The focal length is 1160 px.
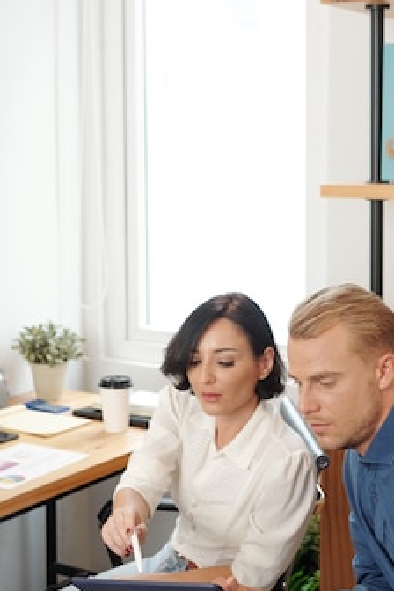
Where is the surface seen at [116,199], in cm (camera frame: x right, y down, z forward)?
(-25, -30, 363)

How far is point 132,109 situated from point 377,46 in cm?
107

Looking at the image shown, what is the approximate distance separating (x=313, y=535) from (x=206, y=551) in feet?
2.22

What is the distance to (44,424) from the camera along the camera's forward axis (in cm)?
302

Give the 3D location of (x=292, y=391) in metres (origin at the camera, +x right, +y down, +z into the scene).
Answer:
(0.27, 0.27, 3.27)

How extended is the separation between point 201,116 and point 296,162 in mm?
360

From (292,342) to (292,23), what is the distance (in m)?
1.69

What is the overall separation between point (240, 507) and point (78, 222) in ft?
5.14

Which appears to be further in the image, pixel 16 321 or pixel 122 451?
pixel 16 321

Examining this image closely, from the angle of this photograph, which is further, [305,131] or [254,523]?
[305,131]

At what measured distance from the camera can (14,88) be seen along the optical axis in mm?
3351

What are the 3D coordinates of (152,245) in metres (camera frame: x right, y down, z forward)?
(-0.14, -0.16, 3.66)

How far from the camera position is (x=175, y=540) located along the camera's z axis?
8.20 ft

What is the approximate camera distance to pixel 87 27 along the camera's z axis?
3585 mm

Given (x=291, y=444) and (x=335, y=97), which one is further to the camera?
(x=335, y=97)

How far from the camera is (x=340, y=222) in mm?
3086

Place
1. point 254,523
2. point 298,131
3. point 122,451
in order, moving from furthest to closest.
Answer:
1. point 298,131
2. point 122,451
3. point 254,523

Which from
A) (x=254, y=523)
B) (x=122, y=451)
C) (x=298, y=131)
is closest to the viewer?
(x=254, y=523)

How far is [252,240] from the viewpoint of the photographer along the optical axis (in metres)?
3.45

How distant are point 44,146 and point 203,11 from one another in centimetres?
62

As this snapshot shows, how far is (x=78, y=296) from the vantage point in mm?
3685

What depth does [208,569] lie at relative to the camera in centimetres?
222

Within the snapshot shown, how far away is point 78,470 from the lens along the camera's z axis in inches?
104
